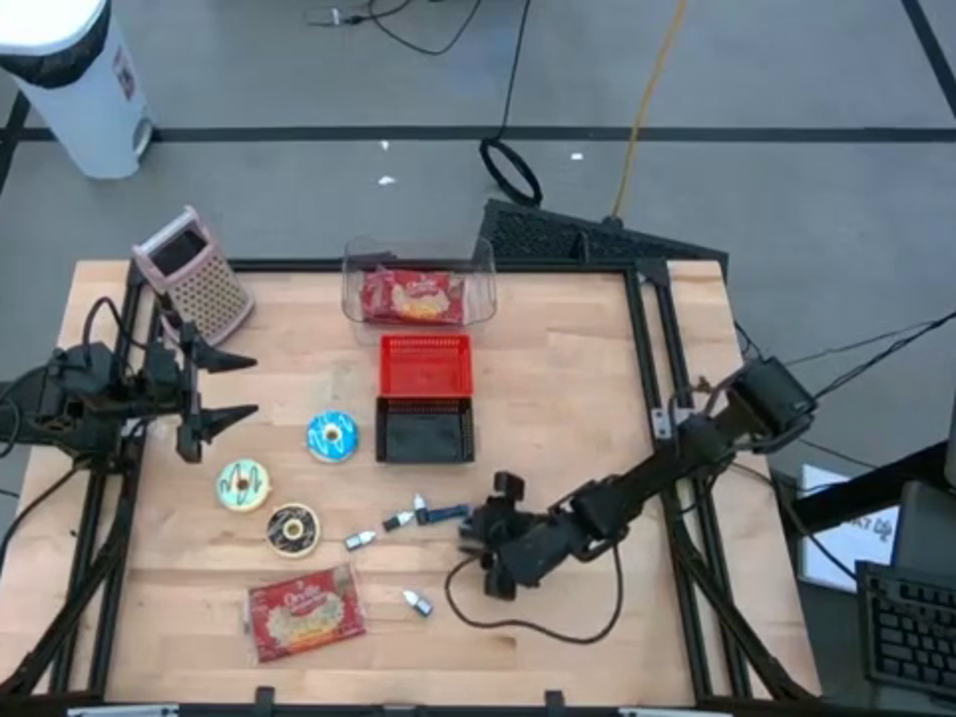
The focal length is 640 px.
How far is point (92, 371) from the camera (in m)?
0.718
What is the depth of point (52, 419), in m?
0.770
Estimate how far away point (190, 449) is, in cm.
75.6
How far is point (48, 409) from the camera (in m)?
0.776
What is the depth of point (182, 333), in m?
0.822
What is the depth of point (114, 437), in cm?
92.9
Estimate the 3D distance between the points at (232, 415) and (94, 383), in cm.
16.4
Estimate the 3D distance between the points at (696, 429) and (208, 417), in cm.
56.1
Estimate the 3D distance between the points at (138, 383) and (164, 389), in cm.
6.1
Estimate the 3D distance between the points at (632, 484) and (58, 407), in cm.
70.1
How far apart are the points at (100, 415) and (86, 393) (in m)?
0.074
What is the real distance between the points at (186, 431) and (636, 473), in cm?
53.7
